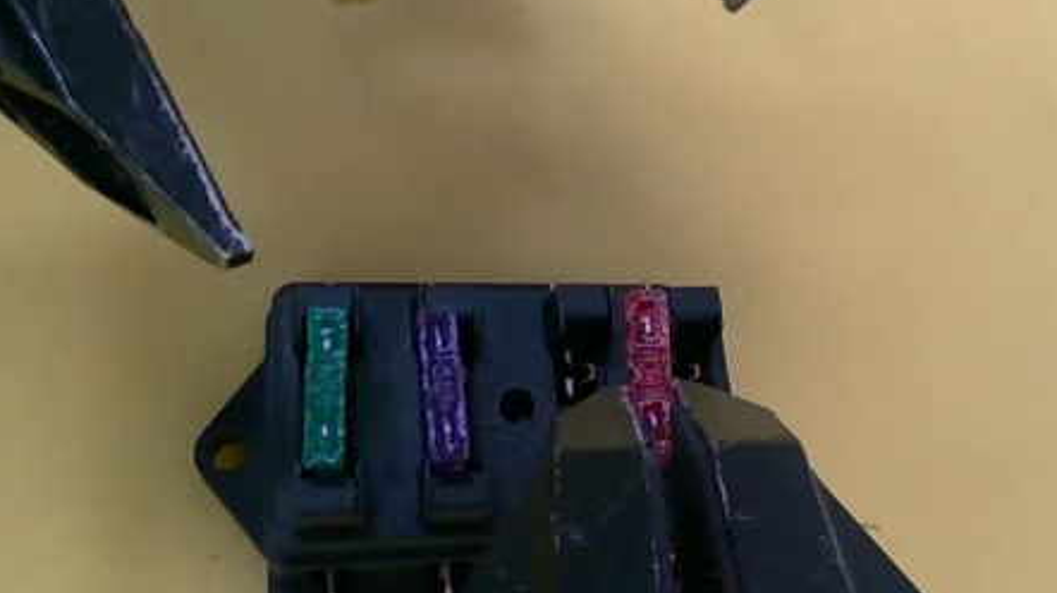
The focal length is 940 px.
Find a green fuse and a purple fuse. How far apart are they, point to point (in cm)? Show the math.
Green fuse: pixel (326, 326), depth ≈ 12.0 cm
Purple fuse: pixel (438, 331), depth ≈ 12.2 cm
Difference in the image plane ≈ 1.4 cm
Depth difference = 12.2 − 12.0 = 0.2 cm
Total distance = √(difference in the image plane² + depth difference²) = √(1.4² + 0.2²) = 1.4 cm
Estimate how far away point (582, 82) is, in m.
0.164
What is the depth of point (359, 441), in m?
0.119
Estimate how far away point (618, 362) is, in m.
0.130
